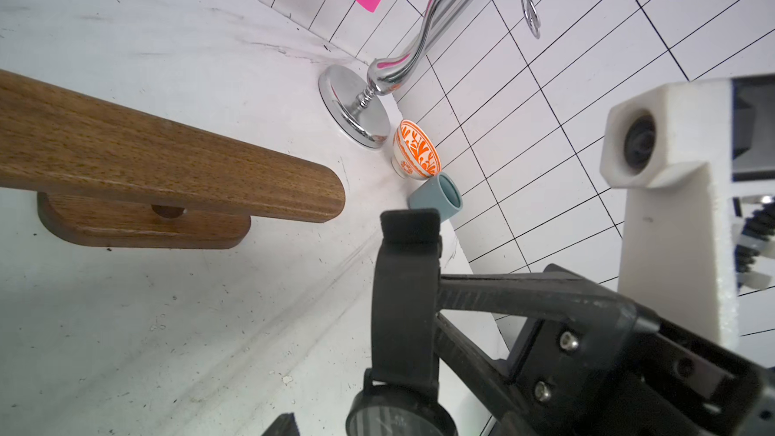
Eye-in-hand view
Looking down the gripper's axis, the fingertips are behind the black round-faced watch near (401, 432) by 8 mm.
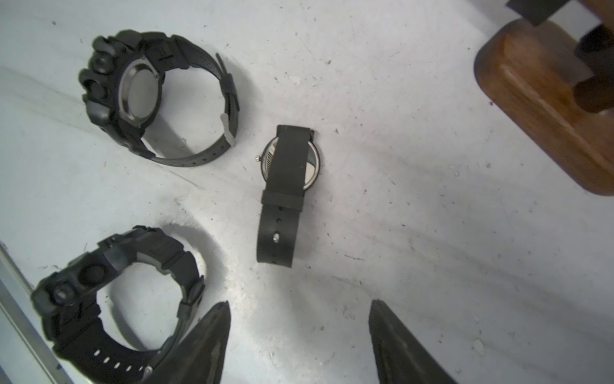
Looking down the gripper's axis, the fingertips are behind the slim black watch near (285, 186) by 42 mm.
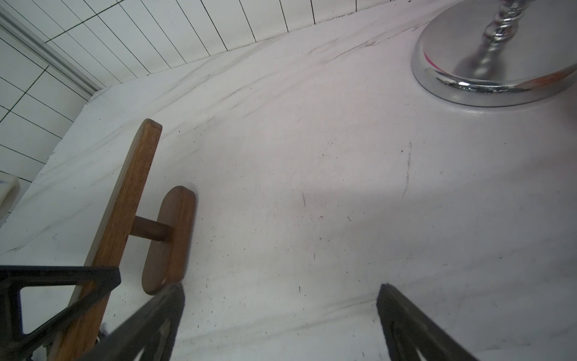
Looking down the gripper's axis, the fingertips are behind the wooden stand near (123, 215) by 106 mm.
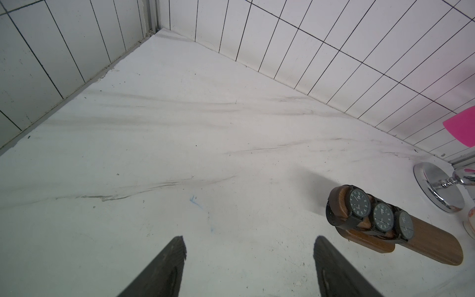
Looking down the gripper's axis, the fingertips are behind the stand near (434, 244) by 114 mm.
